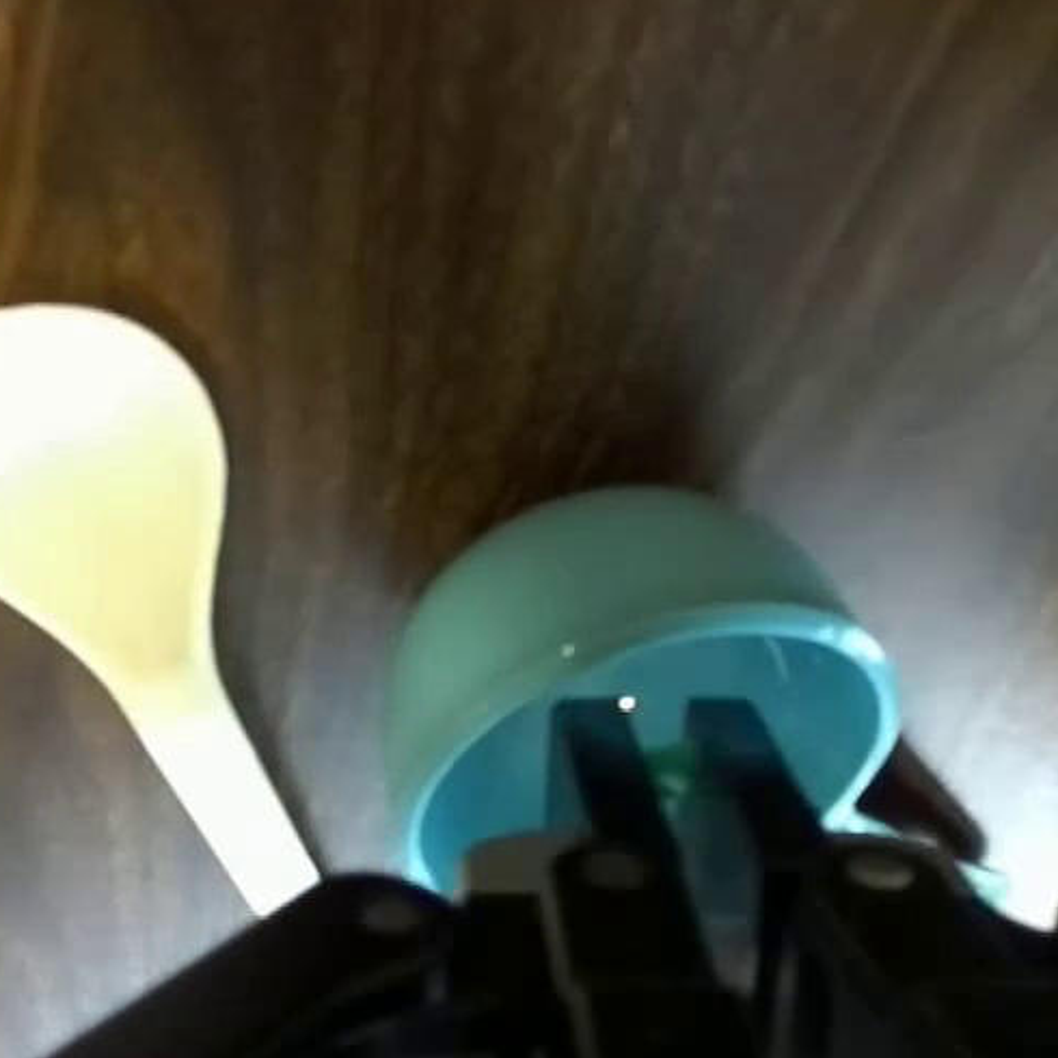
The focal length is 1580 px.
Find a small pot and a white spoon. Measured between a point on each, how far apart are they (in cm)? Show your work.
Small pot: at (577, 575), depth ≈ 16.7 cm
White spoon: at (72, 478), depth ≈ 17.7 cm
Gap in the image plane ≈ 5.6 cm
Depth gap = 17.7 − 16.7 = 1.0 cm
Straight-line distance = √(gap in the image plane² + depth gap²) = √(5.6² + 1.0²) = 5.7 cm
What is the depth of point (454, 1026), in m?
0.119
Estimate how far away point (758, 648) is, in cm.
19.1
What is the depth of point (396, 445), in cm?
19.0
